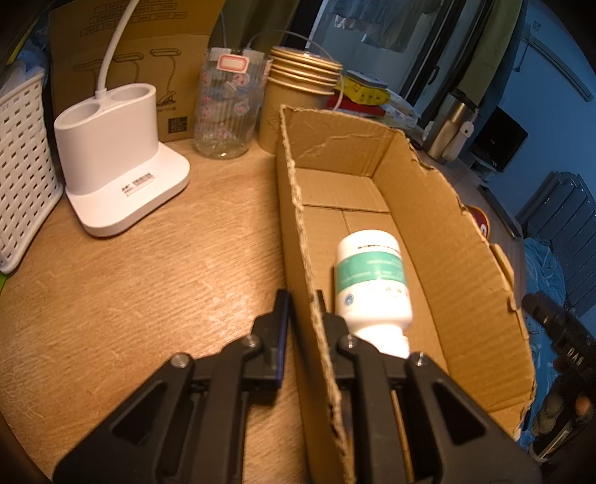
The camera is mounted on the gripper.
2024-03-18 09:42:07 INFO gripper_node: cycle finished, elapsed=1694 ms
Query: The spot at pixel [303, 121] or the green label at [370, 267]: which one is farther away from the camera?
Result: spot at pixel [303, 121]
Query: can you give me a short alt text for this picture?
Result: a black gripper reaches over the side of an open cardboard box holding a white bottle on a wooden desk.
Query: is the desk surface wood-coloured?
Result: yes, the desk has a light brown wood look.
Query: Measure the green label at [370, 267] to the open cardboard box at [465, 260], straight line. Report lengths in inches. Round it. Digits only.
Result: 3
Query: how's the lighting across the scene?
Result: warm on the desk, bluish behind
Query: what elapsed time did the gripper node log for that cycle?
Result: it logged an elapsed time of 1694 ms.
